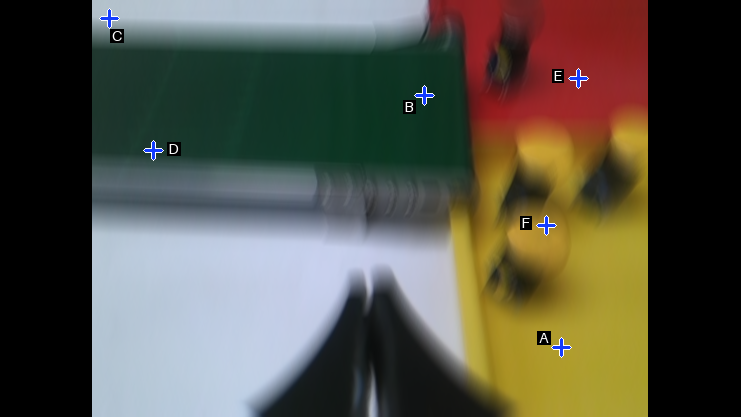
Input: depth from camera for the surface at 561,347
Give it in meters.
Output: 0.301
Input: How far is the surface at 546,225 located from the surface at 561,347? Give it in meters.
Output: 0.096
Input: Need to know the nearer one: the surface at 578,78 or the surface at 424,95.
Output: surface at 424,95
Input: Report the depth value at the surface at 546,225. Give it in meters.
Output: 0.268
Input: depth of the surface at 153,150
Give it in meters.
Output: 0.315
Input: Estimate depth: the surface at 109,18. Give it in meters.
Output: 0.524
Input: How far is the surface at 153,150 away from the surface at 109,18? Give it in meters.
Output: 0.319
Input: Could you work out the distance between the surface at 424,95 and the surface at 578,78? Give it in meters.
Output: 0.203
